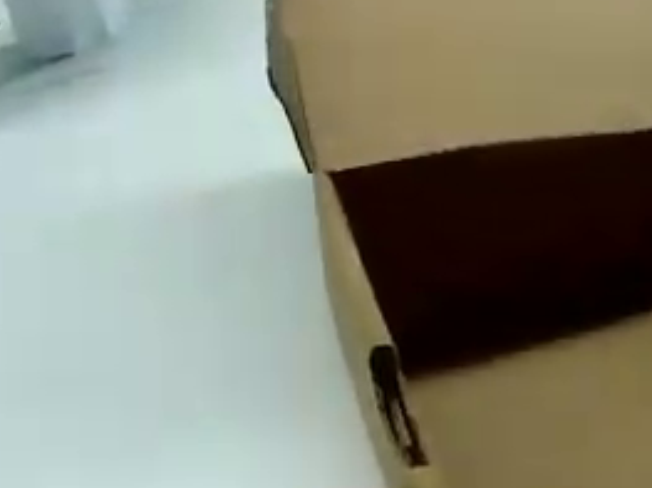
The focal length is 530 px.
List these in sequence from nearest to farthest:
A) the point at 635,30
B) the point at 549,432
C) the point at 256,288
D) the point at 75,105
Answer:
the point at 549,432
the point at 635,30
the point at 256,288
the point at 75,105

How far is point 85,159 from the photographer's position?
33.4 cm

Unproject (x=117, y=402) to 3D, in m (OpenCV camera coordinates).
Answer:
(-0.093, 0.065, 0.206)

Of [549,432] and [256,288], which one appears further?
[256,288]

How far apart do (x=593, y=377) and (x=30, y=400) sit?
24.5cm

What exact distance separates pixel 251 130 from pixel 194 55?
14.6cm

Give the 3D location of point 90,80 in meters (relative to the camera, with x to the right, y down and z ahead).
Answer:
(-0.220, -0.144, 0.423)

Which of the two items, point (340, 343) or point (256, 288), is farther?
point (256, 288)

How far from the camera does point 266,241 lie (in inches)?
10.33

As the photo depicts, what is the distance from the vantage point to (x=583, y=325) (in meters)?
0.189

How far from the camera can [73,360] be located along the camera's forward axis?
8.75 inches

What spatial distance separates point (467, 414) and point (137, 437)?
131 millimetres

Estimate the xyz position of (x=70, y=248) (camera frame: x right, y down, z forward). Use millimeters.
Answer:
(-148, 1, 274)

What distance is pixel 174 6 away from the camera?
0.537 m

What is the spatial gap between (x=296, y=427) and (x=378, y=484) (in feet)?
0.126

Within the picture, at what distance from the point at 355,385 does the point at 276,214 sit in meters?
0.112

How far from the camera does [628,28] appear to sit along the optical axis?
18.5cm

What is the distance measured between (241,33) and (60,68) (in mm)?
192

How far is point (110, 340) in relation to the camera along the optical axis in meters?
0.229

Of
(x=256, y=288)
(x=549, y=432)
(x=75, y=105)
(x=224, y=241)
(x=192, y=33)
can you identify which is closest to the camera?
(x=549, y=432)

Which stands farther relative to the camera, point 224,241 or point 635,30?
point 224,241

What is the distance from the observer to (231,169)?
30.6cm

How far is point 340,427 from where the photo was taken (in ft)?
0.623
